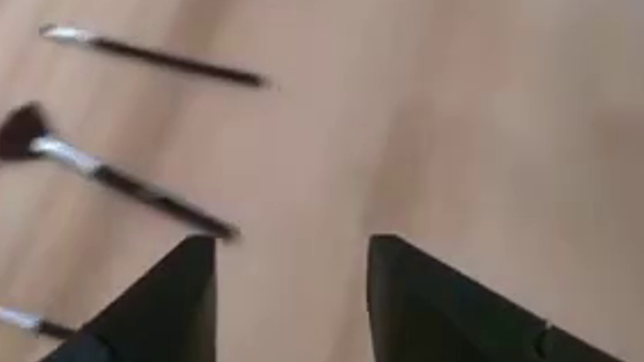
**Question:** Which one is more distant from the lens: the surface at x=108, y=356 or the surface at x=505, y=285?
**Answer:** The surface at x=505, y=285, it's more distant.

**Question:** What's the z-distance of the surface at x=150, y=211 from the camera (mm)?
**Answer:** That's 361 millimetres.

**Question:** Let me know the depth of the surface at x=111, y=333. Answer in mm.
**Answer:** 73 millimetres.

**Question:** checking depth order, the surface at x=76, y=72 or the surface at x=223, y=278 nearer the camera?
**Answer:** Should be the surface at x=223, y=278.

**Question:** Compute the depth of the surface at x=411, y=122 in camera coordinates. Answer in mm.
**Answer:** 376 millimetres, roughly.

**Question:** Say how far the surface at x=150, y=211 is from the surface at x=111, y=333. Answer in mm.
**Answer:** About 296 millimetres, straight-line.

